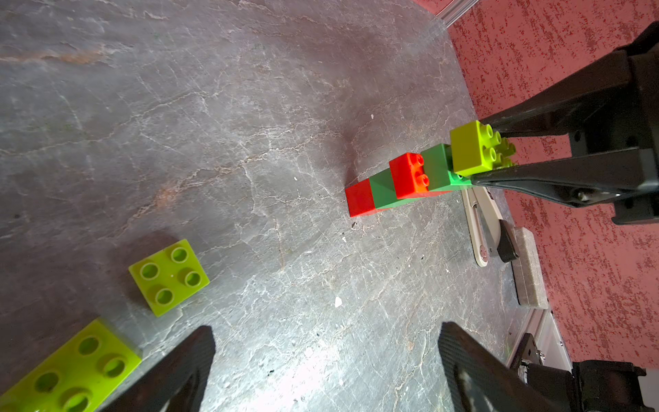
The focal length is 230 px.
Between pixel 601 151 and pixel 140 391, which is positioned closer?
pixel 140 391

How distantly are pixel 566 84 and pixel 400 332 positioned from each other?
0.252 meters

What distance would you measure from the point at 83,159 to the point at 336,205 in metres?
0.199

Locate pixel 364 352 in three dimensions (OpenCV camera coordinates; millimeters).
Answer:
(38, 139, 233)

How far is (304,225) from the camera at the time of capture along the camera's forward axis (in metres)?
0.226

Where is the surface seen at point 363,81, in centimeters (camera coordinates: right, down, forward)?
(5.5, -17.0, 34.4)

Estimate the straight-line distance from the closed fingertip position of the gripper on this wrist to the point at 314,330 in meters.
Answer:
0.125

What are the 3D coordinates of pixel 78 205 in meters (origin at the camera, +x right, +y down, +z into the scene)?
(-0.147, 0.001, 0.137)

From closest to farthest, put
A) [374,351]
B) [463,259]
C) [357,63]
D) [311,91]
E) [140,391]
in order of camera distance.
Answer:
[140,391], [374,351], [311,91], [357,63], [463,259]

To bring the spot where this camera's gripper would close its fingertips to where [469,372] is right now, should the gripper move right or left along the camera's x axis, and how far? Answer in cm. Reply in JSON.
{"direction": "right", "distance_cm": 4.7}

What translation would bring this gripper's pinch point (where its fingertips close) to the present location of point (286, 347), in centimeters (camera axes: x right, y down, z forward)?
(-3.3, 5.9, 9.3)

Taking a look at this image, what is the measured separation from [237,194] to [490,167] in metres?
0.193

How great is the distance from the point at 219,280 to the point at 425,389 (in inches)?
10.47

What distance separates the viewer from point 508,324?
44.2 cm

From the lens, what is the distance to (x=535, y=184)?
169 millimetres

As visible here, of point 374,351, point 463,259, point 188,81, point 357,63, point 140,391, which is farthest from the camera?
point 463,259

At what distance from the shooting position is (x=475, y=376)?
7.4cm

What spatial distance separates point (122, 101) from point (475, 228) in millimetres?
514

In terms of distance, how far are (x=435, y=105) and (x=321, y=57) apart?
28.9cm

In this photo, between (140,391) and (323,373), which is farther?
(323,373)

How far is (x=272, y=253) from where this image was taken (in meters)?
0.200

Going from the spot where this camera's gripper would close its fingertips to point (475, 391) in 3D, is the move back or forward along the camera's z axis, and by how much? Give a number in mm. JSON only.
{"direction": "back", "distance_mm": 18}

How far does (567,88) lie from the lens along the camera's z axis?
144 mm

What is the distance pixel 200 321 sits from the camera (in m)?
0.159

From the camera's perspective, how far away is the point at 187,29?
0.661 ft

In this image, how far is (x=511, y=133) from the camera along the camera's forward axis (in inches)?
7.26

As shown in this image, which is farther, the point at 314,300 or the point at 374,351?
the point at 374,351
